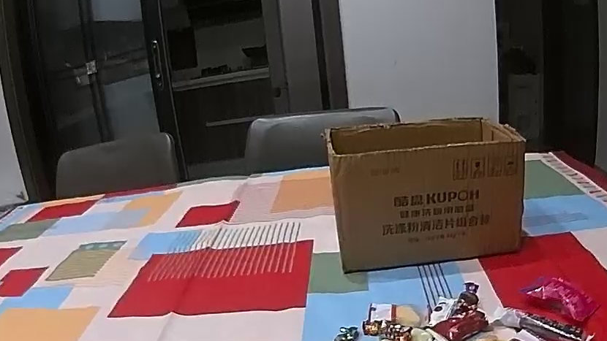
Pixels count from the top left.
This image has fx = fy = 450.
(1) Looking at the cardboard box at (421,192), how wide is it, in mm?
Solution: 232 millimeters
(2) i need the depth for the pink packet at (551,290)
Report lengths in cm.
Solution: 43.5 centimeters
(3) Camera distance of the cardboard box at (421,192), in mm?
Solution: 514 millimeters
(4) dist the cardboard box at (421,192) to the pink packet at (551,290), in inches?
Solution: 7.3 inches
